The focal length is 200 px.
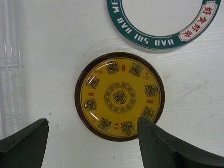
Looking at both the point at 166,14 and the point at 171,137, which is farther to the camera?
the point at 166,14

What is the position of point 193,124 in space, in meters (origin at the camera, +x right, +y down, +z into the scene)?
(0.140, 0.071, 0.345)

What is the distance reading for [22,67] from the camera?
364 mm

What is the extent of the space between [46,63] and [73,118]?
11.3 cm

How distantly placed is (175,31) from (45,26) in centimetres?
22.6

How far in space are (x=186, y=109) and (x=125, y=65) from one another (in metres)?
0.130

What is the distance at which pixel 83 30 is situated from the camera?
0.355m

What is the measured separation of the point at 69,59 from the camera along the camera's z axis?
35.8 cm

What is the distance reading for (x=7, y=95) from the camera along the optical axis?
36.7 cm

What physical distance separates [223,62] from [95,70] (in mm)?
214

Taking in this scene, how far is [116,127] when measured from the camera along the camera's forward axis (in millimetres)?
343

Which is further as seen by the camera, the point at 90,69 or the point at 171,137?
the point at 90,69

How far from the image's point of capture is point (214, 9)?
326 millimetres

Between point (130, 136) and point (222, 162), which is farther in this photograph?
point (130, 136)

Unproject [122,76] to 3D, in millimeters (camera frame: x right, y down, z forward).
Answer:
(17, -12, 341)

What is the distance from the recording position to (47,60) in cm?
36.0

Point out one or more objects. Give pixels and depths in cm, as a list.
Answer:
- green-rimmed plate (158, 43): 33.4 cm
- white table (63, 35): 35.8 cm
- yellow plate (120, 96): 34.2 cm

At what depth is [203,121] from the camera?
344mm
